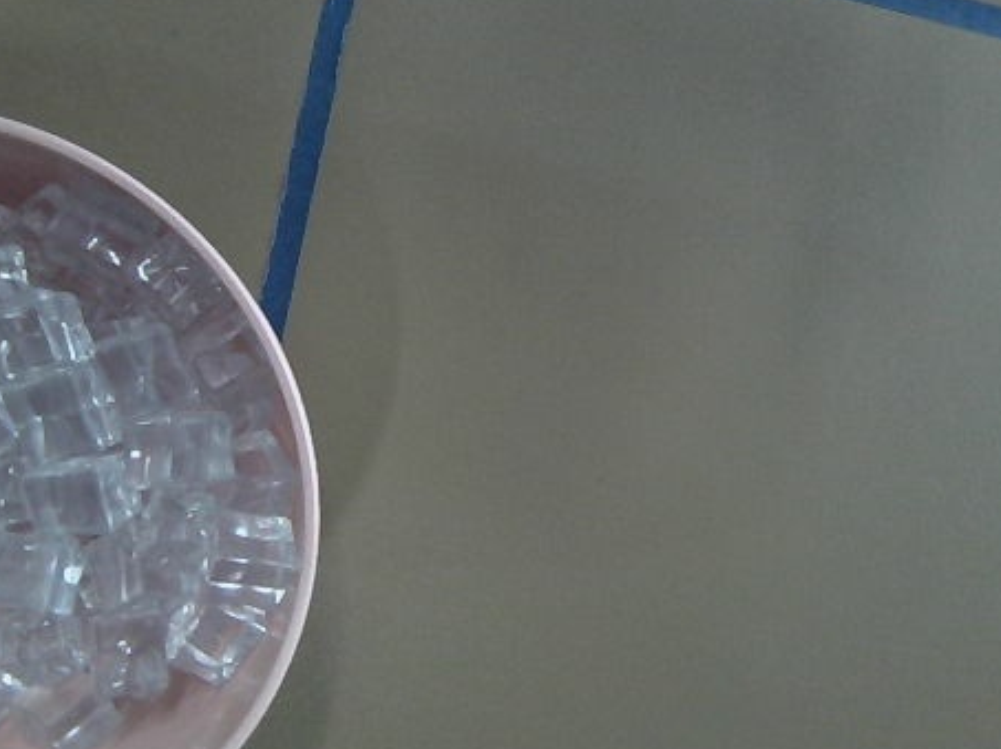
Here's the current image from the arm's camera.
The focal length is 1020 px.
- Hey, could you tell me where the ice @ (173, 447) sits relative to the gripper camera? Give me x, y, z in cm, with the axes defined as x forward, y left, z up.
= (29.5, 10.6, -1.7)
